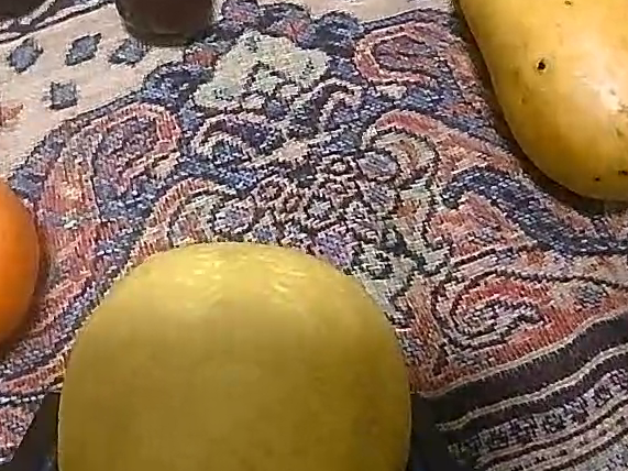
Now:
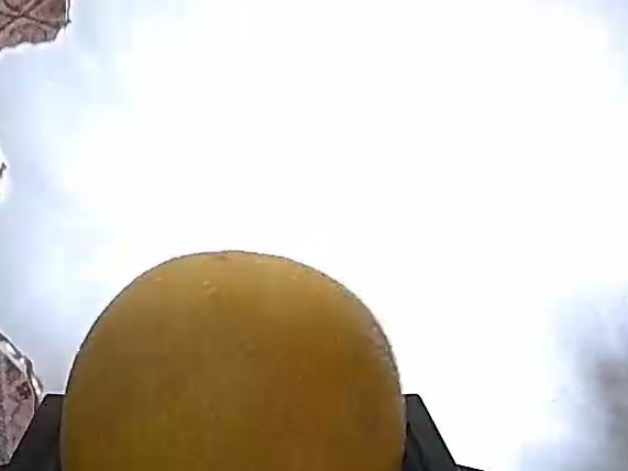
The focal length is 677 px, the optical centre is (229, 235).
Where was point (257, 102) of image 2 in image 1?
out of view
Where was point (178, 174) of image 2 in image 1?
out of view
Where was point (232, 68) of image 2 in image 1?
out of view
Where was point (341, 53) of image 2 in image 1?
out of view
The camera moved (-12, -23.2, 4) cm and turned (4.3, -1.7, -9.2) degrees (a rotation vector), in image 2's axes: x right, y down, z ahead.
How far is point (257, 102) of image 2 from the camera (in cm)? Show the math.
In image 1: out of view, so can't triangulate
Estimated depth ~ 25.1 cm
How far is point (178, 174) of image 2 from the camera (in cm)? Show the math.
In image 1: out of view, so can't triangulate
Estimated depth ~ 23.4 cm
